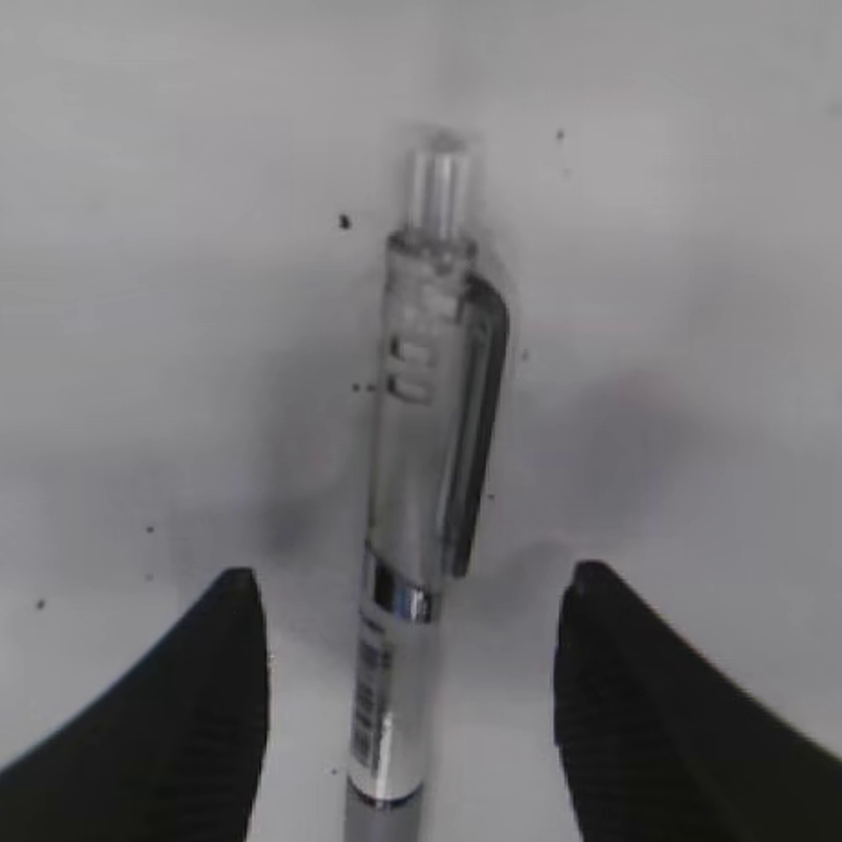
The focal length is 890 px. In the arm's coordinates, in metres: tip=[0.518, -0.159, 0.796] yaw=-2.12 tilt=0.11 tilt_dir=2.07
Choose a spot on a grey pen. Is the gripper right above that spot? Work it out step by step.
Grey pen: pixel (444, 320)
Going straight down, the gripper lands at: (406, 591)
Error right in the picture ~ 0.003 m
Error up in the picture ~ 0.038 m
Picture right, in the arm's axes = (cos(yaw), sin(yaw)) = (cos(-2.12), sin(-2.12)) = (-0.522, -0.853)
Picture up, in the arm's axes = (-sin(yaw), cos(yaw)) = (0.853, -0.522)
Move = error right * picture right + error up * picture up = 0.003 * (-0.522, -0.853) + 0.038 * (0.853, -0.522) = (0.031, -0.022) m
New position = tip + move = (0.518, -0.159) + (0.031, -0.022) = (0.549, -0.181) m
Distance to move = sqrt(0.031**2 + (-0.022)**2) = 0.038 m
Lined up (within 0.02 m)? 0.038 >= 0.02, so no
